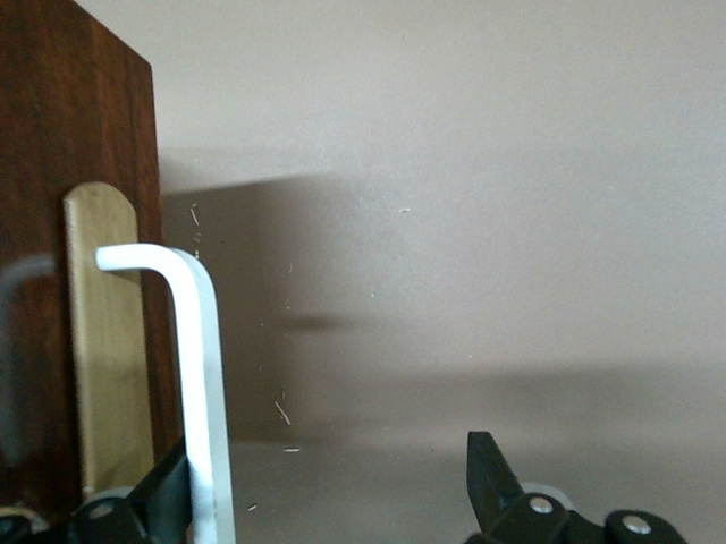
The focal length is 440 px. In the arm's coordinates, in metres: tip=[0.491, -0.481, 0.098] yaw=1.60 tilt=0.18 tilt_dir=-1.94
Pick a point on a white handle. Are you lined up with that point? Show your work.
White handle: at (190, 282)
Going straight down, the gripper lands at: (379, 373)
Offset right in the image ≈ -0.036 m
Offset up in the image ≈ 0.061 m
Image right, in the arm's axes = (cos(yaw), sin(yaw)) = (cos(1.60), sin(1.60)) = (-0.029, 1.000)
Image up, in the arm's axes = (-sin(yaw), cos(yaw)) = (-1.000, -0.029)
Move = offset right × image right + offset up × image up = -0.036 × (-0.029, 1.000) + 0.061 × (-1.000, -0.029) = (-0.060, -0.038) m
Target = tip + move = (0.491, -0.481) + (-0.060, -0.038) = (0.431, -0.519) m
Length of the move = √((-0.060)² + (-0.038)²) = 0.071 m
Lined up (within 0.02 m)? 0.071 ≥ 0.02, so no
